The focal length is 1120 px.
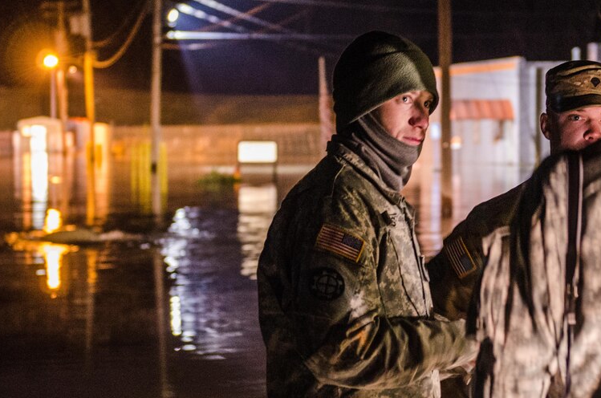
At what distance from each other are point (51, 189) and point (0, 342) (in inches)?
777

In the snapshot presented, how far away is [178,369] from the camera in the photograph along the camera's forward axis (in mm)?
8043

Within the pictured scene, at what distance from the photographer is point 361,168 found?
286 centimetres

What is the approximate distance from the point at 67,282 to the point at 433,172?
28.3 m

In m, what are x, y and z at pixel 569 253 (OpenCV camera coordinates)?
(0.47, 0.10, 1.98)

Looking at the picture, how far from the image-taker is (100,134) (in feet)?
172

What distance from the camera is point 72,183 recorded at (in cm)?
3078

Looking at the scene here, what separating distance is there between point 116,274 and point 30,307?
2371 millimetres

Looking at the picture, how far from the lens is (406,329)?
271 cm

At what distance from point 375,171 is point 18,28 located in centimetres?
7819

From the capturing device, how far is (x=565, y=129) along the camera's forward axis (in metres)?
3.93

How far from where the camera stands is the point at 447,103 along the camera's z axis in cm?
2072

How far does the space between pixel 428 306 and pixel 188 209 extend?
65.3 ft

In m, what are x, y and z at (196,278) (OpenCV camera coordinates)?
(-1.18, 0.91, 12.77)

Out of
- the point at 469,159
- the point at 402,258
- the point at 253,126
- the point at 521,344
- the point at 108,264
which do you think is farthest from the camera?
the point at 253,126

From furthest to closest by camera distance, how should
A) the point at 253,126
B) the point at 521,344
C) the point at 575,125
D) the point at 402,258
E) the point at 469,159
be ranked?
1. the point at 253,126
2. the point at 469,159
3. the point at 575,125
4. the point at 402,258
5. the point at 521,344

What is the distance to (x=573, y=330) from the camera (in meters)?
1.98

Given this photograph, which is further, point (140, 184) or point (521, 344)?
point (140, 184)

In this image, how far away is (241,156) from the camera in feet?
112

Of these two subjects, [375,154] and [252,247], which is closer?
[375,154]

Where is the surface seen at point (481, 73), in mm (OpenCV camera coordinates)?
(7260, -5030, 44841)

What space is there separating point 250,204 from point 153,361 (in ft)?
51.6

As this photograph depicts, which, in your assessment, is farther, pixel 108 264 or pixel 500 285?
pixel 108 264
